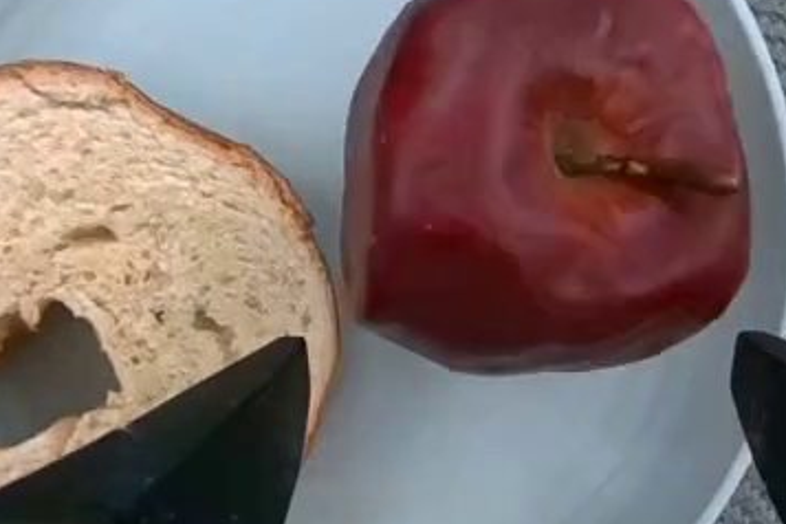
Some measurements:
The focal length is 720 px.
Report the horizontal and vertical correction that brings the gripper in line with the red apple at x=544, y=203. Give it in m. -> 0.002 metres to the right and 0.029 metres up
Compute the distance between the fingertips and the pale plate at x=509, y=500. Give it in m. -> roughly 0.062 metres
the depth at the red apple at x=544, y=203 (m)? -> roughly 0.093 metres
